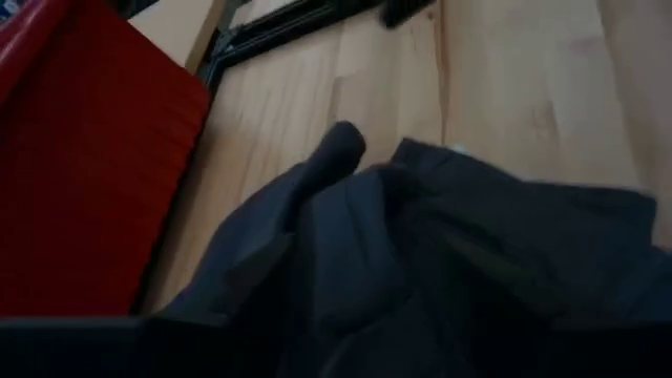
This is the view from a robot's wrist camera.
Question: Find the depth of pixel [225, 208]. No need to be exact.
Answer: 17 in

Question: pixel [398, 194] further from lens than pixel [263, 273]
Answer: yep

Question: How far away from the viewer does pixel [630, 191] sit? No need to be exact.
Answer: 9 in

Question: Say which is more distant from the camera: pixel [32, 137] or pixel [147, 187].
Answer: pixel [147, 187]

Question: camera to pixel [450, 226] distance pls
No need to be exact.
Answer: 10 in

